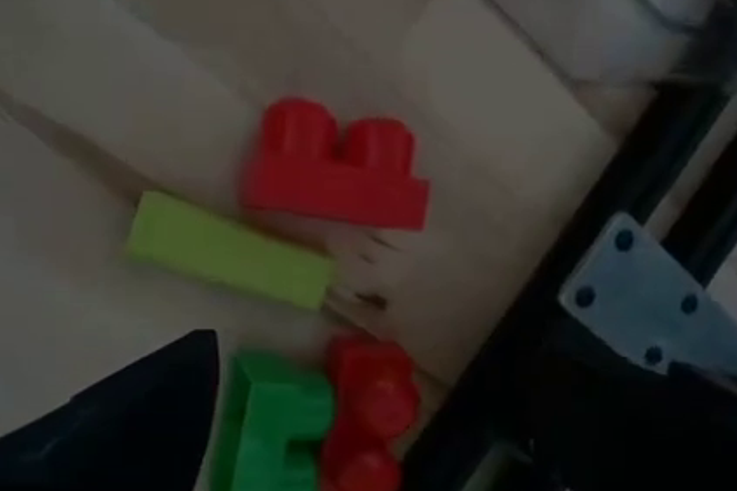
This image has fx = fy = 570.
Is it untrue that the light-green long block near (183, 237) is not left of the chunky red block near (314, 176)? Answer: Yes.
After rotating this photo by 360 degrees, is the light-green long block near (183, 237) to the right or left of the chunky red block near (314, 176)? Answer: Left.
